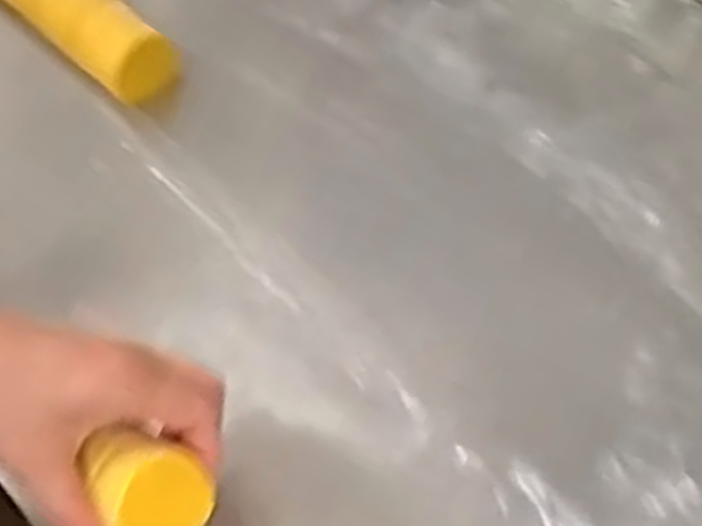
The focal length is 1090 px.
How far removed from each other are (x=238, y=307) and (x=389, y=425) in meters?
0.12

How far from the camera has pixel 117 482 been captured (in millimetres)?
464

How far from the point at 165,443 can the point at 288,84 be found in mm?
322

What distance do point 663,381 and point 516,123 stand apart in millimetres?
193

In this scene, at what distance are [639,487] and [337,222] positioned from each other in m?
0.24

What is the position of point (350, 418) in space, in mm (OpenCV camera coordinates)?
(0, 85, 596)

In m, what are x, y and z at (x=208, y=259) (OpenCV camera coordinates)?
(-0.086, -0.002, 0.663)

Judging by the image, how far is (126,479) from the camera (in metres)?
0.46

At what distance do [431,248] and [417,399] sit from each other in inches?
4.25

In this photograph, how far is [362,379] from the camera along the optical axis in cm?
60.4

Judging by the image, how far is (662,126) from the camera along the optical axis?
0.66 meters

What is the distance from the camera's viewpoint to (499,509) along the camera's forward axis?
1.818 feet

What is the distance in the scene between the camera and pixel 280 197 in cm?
68.2

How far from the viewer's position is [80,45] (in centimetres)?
73.0

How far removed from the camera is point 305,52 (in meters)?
0.74

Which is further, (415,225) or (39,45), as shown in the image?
(39,45)

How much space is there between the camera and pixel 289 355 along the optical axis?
61.8 centimetres

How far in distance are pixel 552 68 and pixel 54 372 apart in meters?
0.40

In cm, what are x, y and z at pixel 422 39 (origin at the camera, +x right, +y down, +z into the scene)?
(5.0, -15.3, 74.7)

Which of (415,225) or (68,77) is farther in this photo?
(68,77)
